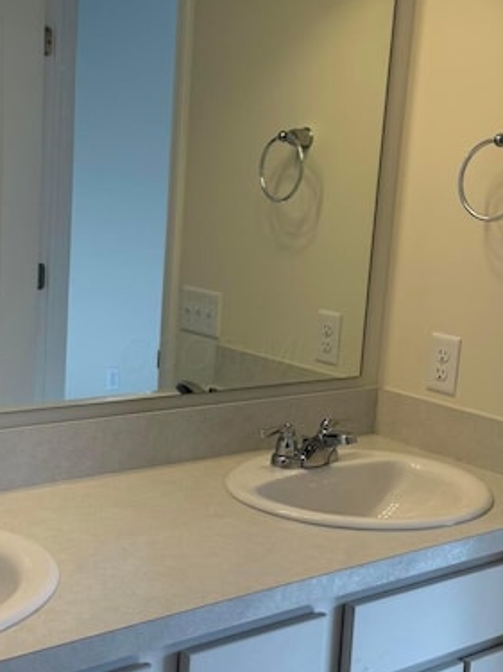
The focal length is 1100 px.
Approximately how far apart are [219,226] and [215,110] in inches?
8.5

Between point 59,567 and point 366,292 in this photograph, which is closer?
point 59,567

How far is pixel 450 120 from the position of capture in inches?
86.2

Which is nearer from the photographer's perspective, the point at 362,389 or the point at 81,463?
the point at 81,463

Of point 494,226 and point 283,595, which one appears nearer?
point 283,595

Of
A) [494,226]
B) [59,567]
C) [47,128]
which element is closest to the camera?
[59,567]

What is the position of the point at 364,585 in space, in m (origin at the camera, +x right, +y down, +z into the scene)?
(0.16, 0.36, 1.59)

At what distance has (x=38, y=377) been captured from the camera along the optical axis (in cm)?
182

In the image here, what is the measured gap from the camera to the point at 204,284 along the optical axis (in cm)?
207

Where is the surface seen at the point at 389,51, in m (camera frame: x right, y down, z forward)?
(0.28, -0.58, 2.24)

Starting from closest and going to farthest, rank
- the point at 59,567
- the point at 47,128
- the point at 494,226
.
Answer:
the point at 59,567 → the point at 47,128 → the point at 494,226

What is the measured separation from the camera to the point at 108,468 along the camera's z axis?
192cm

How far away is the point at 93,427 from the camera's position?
1896 mm

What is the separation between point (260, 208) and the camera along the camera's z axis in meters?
2.14

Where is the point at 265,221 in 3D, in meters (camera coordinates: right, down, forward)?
(0.03, -0.22, 2.15)

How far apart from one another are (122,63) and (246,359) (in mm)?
602

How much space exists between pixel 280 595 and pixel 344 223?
971 millimetres

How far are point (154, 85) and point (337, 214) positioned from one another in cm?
49

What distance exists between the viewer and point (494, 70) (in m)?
2.10

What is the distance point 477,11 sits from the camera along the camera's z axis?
6.99 ft

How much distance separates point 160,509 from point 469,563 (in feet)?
1.68

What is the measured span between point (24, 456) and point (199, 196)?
1.93 ft

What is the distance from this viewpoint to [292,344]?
86.7 inches
